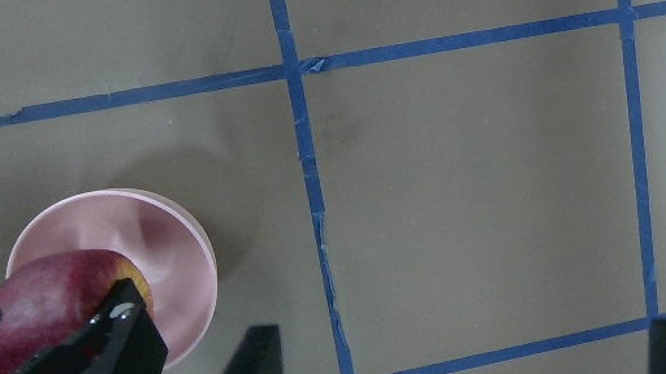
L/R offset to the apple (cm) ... 18.6 to the left
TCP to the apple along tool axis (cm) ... 11.6
